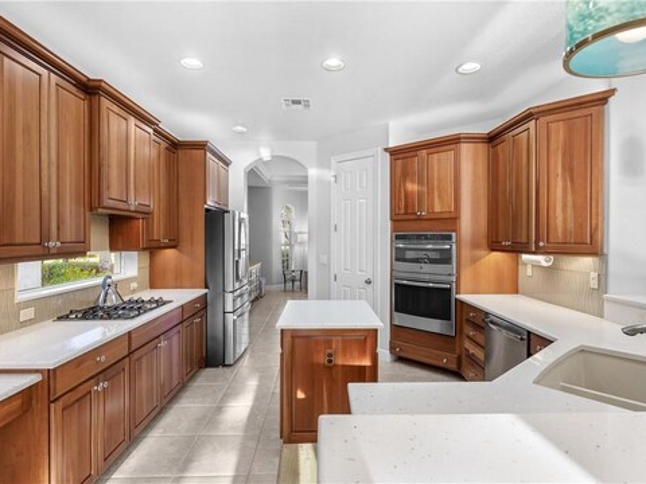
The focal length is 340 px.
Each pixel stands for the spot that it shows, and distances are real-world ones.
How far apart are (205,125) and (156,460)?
352cm

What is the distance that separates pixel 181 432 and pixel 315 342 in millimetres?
1312

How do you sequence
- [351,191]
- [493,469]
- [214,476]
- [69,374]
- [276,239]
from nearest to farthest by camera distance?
[493,469] → [69,374] → [214,476] → [351,191] → [276,239]

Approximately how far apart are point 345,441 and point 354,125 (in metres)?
3.93

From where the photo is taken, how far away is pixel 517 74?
2.86 meters

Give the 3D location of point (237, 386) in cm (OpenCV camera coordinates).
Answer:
(-85, 144, 342)

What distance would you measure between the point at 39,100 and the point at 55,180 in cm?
46

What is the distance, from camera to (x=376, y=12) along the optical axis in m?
2.08

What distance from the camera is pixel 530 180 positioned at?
2794mm

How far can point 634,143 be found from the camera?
7.61ft

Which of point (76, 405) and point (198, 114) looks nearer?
point (76, 405)

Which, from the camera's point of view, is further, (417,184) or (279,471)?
(417,184)

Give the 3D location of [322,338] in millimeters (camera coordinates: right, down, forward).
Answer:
(0, 661, 2346)

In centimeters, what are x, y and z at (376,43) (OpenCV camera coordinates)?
(38, -141, 241)

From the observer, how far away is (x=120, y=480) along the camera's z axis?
211 centimetres

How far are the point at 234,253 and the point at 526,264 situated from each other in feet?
10.2

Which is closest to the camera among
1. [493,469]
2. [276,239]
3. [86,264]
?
[493,469]

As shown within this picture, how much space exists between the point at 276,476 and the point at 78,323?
5.50ft

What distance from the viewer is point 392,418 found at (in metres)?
0.93

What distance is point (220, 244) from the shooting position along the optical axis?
12.7 feet

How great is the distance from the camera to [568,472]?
0.69m

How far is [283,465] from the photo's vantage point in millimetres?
2223

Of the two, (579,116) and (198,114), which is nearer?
(579,116)
